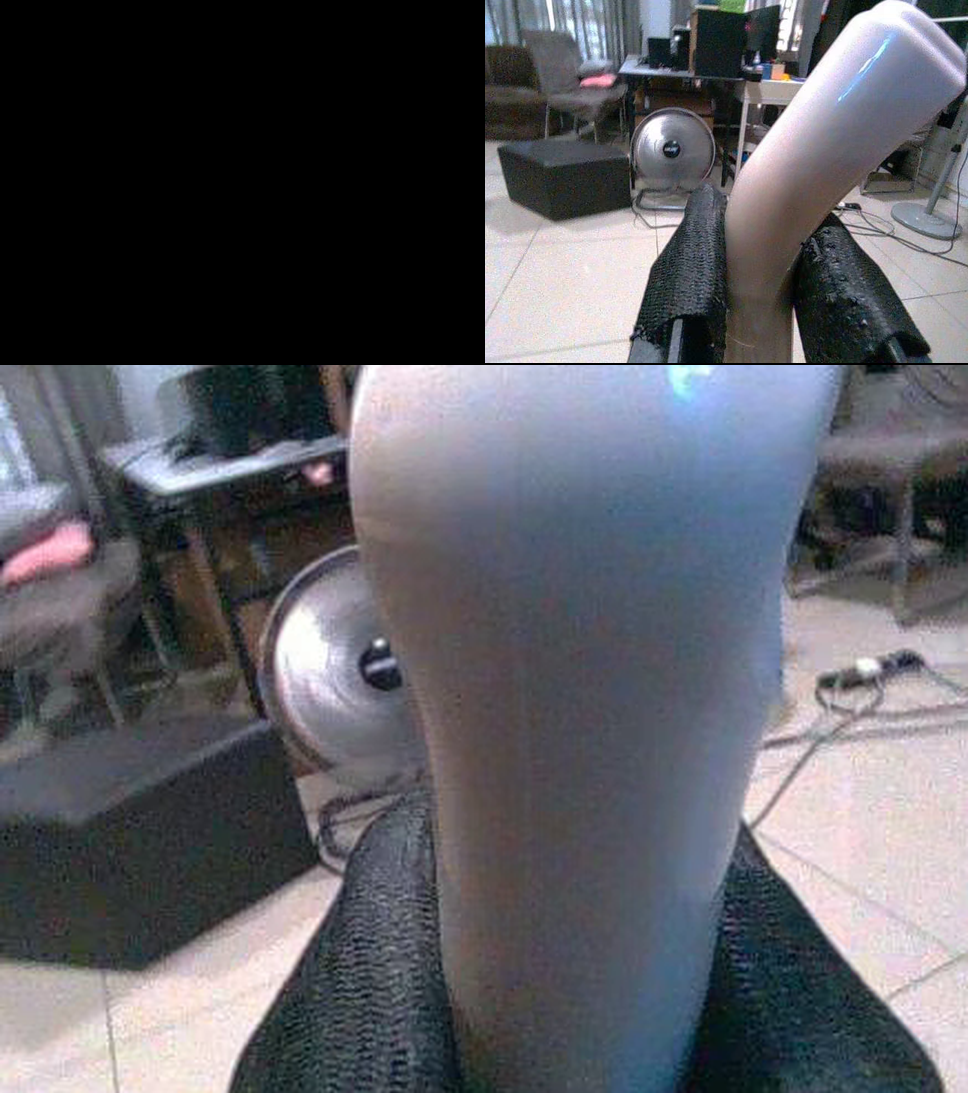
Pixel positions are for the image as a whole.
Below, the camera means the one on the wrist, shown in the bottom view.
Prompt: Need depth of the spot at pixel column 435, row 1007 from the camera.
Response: 0.060m

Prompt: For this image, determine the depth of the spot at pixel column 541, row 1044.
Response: 0.059m

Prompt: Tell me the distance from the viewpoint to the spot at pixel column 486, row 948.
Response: 0.057m

